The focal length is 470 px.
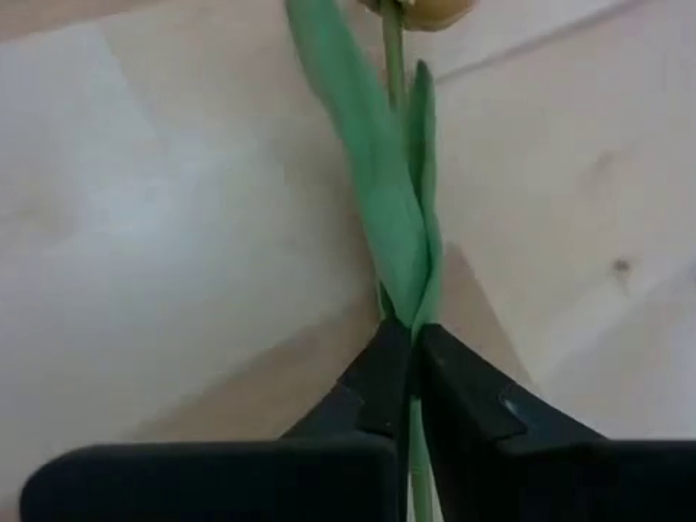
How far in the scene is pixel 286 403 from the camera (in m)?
0.108

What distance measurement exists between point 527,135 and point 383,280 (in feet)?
0.228

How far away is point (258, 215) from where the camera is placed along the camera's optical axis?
0.114 metres

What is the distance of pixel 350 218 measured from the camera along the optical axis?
120 millimetres

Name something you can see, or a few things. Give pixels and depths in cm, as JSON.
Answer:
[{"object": "leaves", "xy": [387, 189], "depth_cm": 10.8}]

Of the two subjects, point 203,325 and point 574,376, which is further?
point 574,376

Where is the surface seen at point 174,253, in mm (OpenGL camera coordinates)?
(-39, 2, -107)

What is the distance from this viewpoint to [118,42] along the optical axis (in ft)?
0.364

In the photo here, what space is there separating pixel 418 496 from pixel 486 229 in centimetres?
7.1

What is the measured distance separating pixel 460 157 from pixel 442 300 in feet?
0.136

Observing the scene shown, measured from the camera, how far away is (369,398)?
69mm

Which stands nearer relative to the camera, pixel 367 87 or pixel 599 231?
pixel 367 87

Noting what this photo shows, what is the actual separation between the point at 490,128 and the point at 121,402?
11.9cm

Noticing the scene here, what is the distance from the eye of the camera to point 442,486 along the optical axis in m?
0.081

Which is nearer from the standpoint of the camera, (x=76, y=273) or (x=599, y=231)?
(x=76, y=273)

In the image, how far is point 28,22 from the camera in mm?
106

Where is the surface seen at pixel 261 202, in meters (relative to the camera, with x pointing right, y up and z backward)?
(-0.021, 0.014, -0.114)

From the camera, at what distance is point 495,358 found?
0.125 meters
